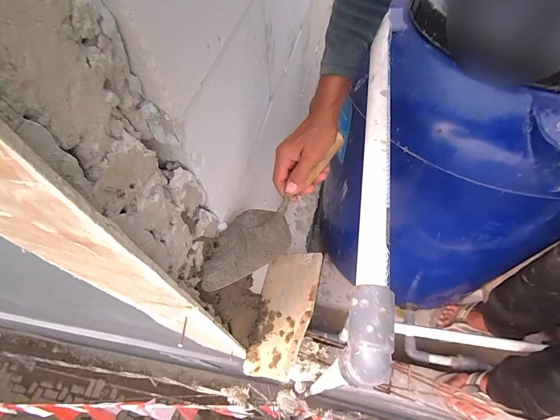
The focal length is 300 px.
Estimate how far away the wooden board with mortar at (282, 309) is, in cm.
79.5
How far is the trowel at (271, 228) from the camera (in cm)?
45.6
